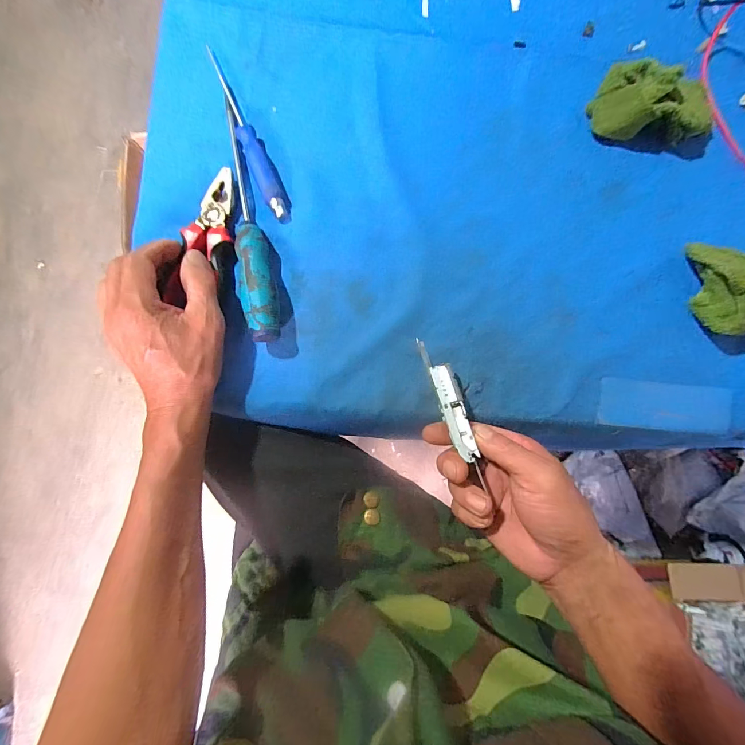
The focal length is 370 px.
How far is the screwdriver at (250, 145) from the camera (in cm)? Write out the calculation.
Opposite edges: (207, 47), (289, 220)
True span across the view: about 17.9 cm
Span in pixels = sqrt((289 - 207)^2 + (220 - 47)^2) = 191 px
Depth = focal length * true span / span in pixels = 370 * 17.9 / 191 = 34.7 cm
